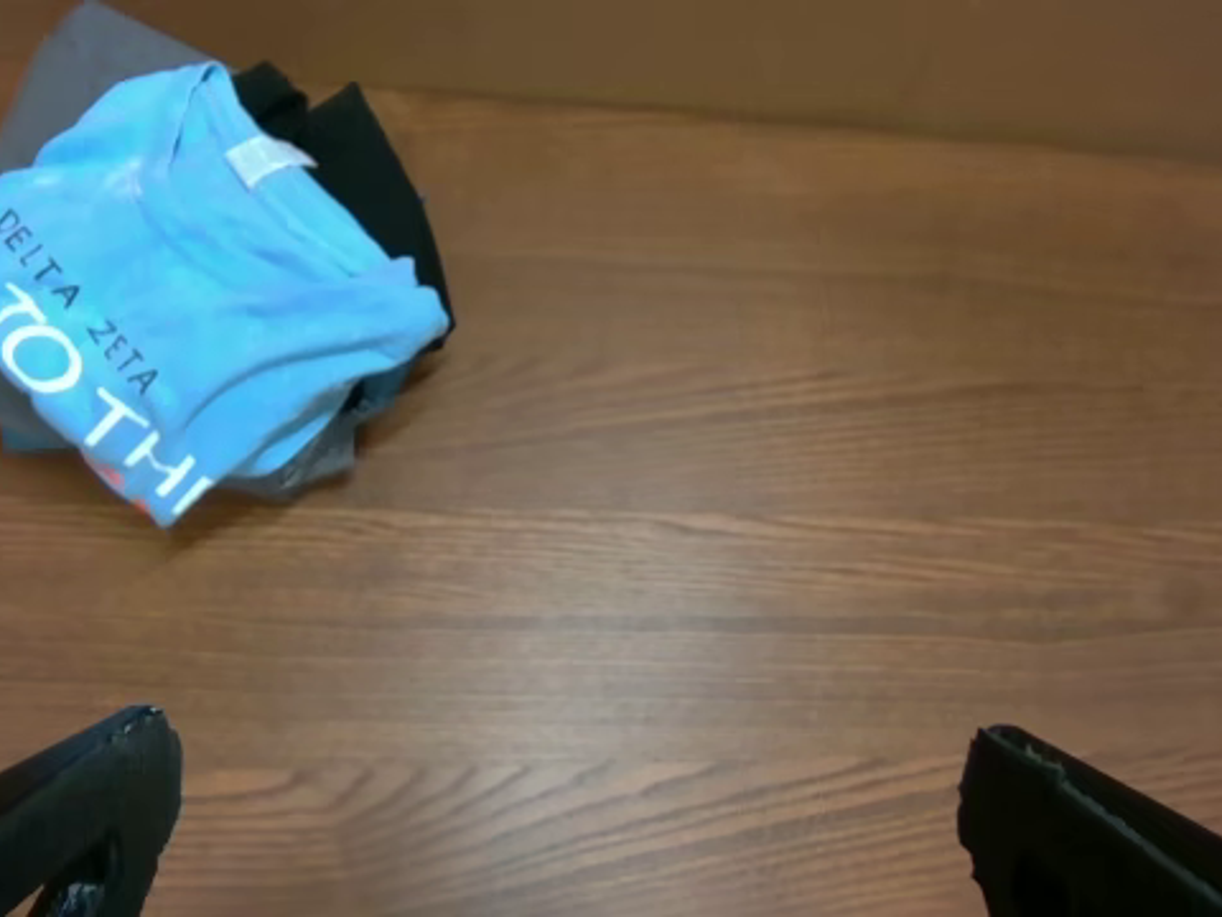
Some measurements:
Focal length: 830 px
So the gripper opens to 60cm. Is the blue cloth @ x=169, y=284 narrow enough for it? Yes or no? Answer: yes
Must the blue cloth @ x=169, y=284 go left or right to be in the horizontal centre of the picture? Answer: right
